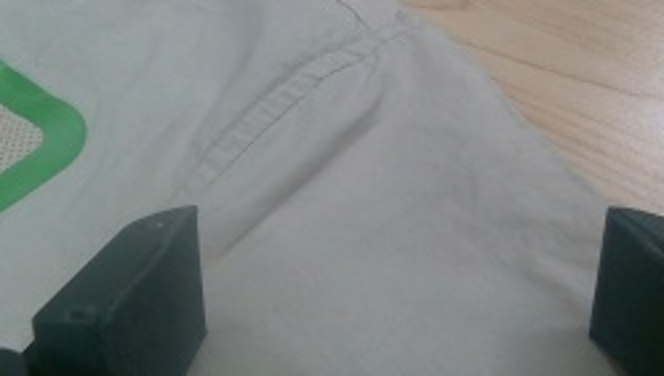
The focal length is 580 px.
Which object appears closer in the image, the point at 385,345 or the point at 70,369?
the point at 70,369

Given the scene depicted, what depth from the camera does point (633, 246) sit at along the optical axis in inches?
3.24

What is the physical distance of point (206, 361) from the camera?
0.363 feet

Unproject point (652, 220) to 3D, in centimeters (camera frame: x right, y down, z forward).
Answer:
(4.8, 0.5, 8.5)

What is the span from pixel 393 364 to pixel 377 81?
0.076 metres

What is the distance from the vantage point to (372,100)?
0.494 ft

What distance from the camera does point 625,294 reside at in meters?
0.085

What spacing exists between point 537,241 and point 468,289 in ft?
0.067

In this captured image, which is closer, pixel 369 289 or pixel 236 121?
pixel 369 289

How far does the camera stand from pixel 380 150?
5.54 inches

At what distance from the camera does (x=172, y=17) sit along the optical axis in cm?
16.3

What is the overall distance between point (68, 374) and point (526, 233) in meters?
0.096

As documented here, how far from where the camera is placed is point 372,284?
0.120 meters

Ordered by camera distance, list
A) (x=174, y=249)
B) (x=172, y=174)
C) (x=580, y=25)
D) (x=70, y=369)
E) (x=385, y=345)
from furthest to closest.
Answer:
(x=580, y=25) → (x=172, y=174) → (x=385, y=345) → (x=174, y=249) → (x=70, y=369)

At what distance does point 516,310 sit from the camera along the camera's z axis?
0.379ft

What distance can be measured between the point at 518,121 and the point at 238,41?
0.251ft

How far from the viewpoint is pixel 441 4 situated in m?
0.174

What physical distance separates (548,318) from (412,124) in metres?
0.057

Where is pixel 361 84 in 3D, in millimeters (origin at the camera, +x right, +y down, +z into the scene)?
(8, -27, 154)

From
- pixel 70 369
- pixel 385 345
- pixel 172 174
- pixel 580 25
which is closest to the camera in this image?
pixel 70 369

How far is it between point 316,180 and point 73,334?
0.079 metres

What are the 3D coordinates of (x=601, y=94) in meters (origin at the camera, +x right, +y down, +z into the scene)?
(0.071, -0.025, 0.151)

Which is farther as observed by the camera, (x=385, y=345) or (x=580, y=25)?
(x=580, y=25)
